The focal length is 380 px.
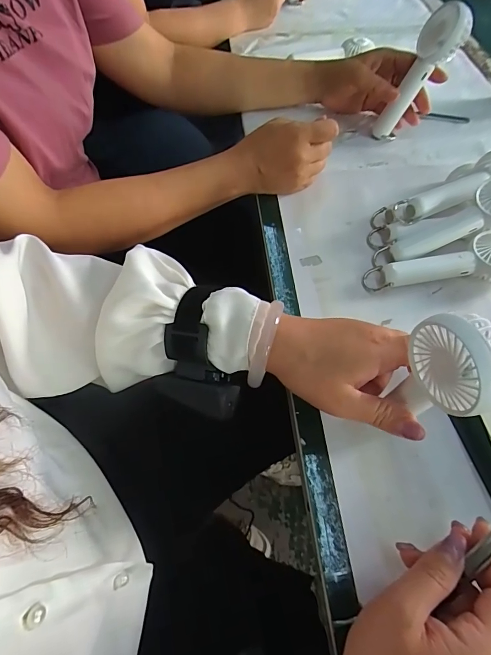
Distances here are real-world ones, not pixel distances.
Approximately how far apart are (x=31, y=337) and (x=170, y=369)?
109 mm

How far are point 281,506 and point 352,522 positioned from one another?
72.7cm

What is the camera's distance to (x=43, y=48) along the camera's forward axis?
0.387 meters

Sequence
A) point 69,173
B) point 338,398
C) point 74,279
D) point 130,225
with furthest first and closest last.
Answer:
point 69,173 > point 130,225 > point 74,279 > point 338,398

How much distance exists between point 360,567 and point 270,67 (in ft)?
1.908

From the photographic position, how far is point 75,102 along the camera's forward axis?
427 millimetres

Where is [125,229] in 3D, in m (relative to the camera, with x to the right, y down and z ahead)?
(-0.122, -0.100, 0.384)

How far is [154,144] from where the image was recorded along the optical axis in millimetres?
798

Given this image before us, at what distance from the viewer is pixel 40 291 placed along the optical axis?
0.919 feet

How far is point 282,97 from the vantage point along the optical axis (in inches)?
21.12

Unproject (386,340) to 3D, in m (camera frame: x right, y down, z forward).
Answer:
(0.099, 0.009, 0.266)

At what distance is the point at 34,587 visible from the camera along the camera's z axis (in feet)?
0.633

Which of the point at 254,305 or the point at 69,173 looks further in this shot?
the point at 69,173

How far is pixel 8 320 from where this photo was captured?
269mm

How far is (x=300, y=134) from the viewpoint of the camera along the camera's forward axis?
0.405 meters

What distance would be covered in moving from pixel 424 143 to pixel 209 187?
31.9cm

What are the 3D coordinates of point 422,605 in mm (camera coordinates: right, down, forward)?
(98, 154, 208)

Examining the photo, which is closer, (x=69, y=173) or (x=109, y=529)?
(x=109, y=529)

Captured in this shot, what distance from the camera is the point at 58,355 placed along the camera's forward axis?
293 millimetres

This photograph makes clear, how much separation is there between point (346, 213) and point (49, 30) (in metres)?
0.376

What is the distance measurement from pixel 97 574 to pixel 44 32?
49.8 centimetres

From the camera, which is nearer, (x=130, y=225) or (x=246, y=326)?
(x=246, y=326)

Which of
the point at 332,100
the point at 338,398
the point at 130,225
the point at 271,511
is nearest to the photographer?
the point at 338,398
